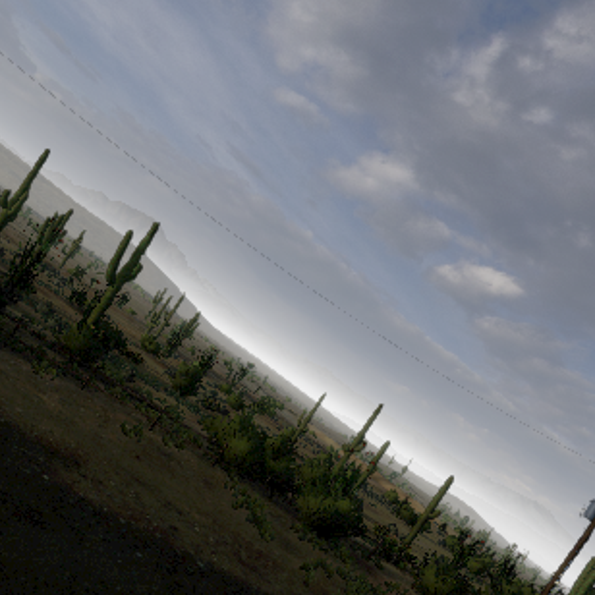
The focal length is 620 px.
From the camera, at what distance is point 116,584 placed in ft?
26.5

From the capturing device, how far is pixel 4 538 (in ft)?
23.8

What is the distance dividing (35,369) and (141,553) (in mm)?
8703

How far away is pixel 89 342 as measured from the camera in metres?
22.5

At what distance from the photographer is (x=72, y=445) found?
12.6 m

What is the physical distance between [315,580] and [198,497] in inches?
155

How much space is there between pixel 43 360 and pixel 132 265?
1716 cm

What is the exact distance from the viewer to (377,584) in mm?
20157

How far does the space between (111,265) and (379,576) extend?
72.2 feet

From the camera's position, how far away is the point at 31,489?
9.12m

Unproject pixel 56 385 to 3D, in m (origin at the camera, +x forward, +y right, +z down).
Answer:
(17.04, -6.83, 2.56)

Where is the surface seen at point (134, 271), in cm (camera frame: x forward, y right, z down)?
(3579, -945, -125)

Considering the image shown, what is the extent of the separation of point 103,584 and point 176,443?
40.9 feet

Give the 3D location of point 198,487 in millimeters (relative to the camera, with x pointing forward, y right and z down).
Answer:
(16714, -2836, 5425)

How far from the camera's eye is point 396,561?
26.3 metres

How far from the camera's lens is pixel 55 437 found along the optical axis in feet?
40.7

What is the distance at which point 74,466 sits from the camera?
452 inches
